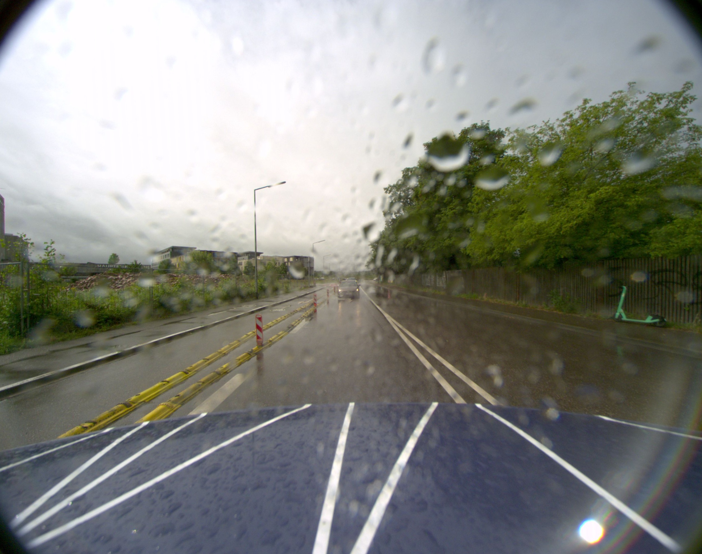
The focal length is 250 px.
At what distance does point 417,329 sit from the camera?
816 centimetres

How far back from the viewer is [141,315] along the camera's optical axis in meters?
9.13

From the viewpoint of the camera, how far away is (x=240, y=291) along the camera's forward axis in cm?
1695

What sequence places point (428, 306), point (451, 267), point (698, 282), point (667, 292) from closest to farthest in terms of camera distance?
point (698, 282)
point (667, 292)
point (451, 267)
point (428, 306)

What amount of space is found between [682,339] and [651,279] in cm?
194

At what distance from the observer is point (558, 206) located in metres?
8.35

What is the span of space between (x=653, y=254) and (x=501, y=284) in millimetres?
7264

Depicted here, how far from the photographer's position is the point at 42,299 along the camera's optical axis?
22.1ft

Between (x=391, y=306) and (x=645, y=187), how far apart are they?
10470 mm

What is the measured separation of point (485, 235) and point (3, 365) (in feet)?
49.8

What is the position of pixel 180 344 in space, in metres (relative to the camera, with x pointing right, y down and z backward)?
(-4.71, 1.77, -6.77)

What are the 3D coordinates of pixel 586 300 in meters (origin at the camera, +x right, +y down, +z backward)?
(8.94, 0.79, -9.42)

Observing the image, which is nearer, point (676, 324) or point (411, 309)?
point (676, 324)

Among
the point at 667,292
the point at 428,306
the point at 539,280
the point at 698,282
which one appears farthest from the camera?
the point at 428,306

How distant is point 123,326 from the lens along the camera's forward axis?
839cm

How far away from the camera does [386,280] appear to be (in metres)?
59.7

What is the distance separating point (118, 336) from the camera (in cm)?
731

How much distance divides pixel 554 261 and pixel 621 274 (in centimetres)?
246

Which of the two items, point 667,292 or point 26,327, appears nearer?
point 26,327

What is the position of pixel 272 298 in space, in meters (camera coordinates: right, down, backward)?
(-6.82, 1.59, -20.98)

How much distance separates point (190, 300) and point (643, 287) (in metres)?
17.7

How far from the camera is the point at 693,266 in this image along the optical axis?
666cm

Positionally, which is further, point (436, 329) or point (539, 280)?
point (539, 280)
